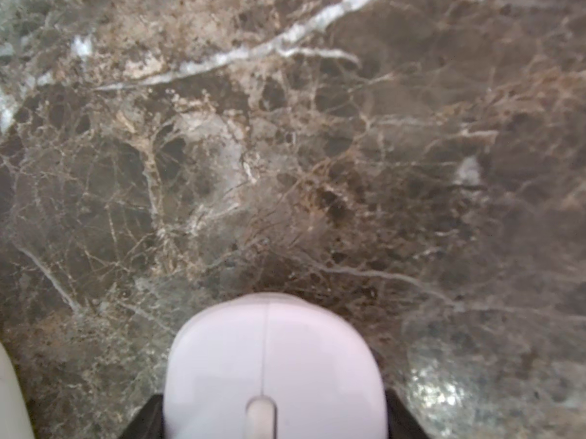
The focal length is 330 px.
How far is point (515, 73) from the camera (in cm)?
9.5
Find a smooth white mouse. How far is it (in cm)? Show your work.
Position in the image: (300, 398)
Edges: (163, 406), (385, 406)
Apparent span = 385 - 163 = 222 px
True span ≈ 5.4 cm
Distance from the camera = focal length * true span / apparent span = 330 * 5.4 / 222 = 8.0 cm
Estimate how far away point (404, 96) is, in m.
0.102
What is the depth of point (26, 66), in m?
0.128
